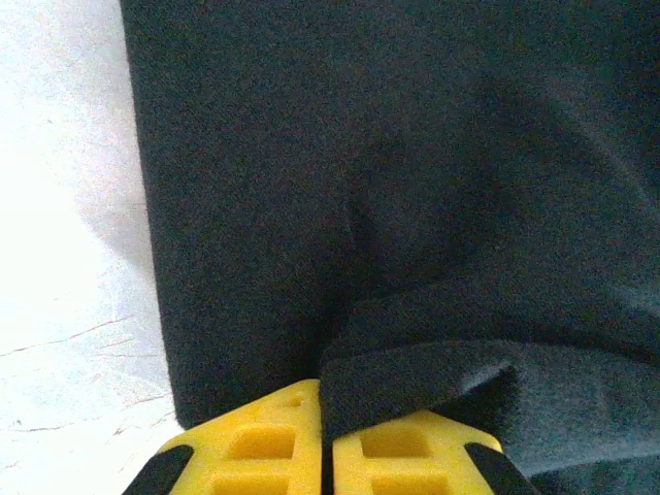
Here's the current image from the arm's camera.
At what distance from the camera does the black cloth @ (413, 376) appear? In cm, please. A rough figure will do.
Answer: 8
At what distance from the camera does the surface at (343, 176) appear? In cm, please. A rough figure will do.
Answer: 13
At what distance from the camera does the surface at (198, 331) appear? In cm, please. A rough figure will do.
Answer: 11
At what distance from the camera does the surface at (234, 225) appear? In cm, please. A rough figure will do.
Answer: 12
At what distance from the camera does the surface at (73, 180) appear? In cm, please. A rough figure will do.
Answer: 11
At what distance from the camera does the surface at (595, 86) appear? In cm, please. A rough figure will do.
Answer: 16
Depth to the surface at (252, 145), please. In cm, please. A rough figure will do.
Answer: 12
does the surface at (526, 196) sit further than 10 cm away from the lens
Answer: Yes
